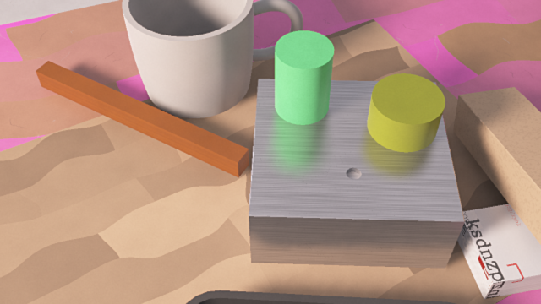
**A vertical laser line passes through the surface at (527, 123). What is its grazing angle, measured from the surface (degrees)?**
76

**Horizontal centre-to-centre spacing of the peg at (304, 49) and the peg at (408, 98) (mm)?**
68

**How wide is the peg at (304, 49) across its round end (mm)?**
37

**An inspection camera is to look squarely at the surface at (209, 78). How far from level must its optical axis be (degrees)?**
3

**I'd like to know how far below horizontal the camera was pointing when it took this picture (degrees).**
49

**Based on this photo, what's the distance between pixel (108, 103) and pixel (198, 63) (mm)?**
85

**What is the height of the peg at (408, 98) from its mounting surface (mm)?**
26

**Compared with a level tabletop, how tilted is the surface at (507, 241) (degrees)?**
0

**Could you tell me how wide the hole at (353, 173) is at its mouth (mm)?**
9

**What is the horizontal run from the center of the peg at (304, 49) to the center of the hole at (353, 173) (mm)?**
67

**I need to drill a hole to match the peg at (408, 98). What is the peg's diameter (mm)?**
45

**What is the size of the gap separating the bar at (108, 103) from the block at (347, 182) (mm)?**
6

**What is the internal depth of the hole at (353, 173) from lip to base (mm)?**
4

